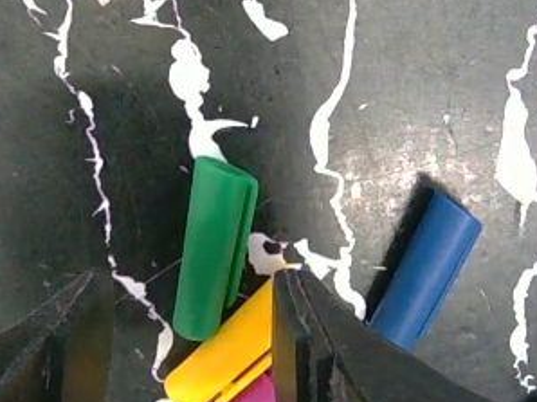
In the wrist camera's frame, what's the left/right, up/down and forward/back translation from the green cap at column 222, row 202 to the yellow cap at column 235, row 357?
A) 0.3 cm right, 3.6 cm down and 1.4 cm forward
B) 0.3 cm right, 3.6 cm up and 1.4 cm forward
A
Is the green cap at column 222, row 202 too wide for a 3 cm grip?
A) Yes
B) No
B
